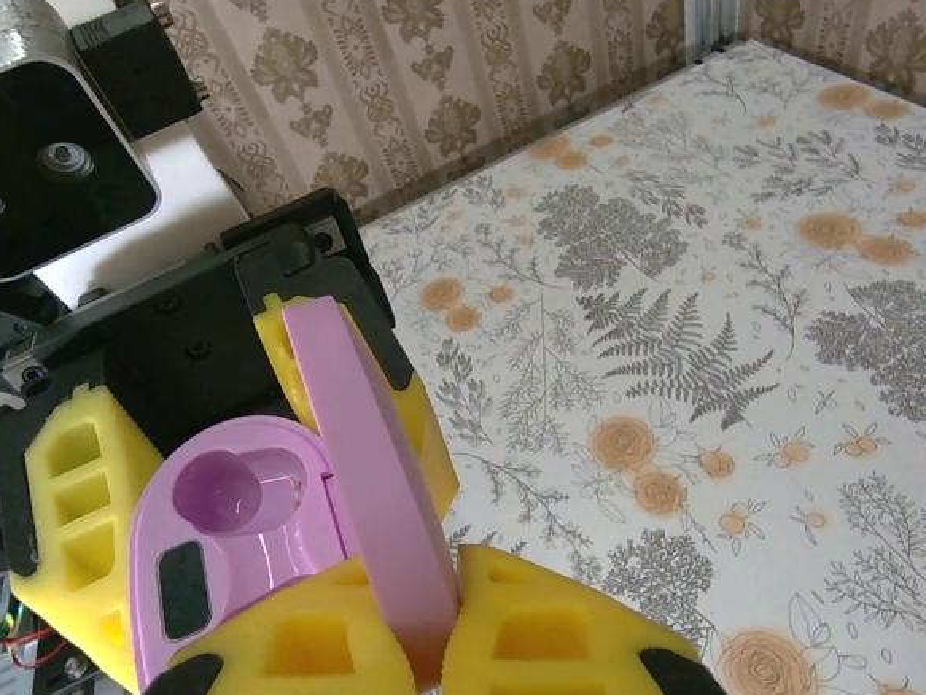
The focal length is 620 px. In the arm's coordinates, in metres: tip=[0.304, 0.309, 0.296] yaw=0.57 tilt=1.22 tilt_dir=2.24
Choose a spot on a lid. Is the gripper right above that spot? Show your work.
Lid: pixel (377, 471)
Spot straight below the gripper: (429, 581)
Error right in the picture ≈ 0.002 m
Error up in the picture ≈ 0.001 m
Picture right, in the arm's axes = (cos(yaw), sin(yaw)) = (cos(0.57), sin(0.57)) = (0.842, 0.540)
Picture up, in the arm's axes = (-sin(yaw), cos(yaw)) = (-0.540, 0.842)
Move = error right · picture right + error up · picture up = 0.002 · (0.842, 0.540) + 0.001 · (-0.540, 0.842) = (0.001, 0.002) m
Target = tip + move = (0.304, 0.309) + (0.001, 0.002) = (0.305, 0.311) m
Distance to move = √(0.001² + 0.002²) = 0.002 m
Lined up (within 0.02 m)? 0.002 < 0.02, so yes
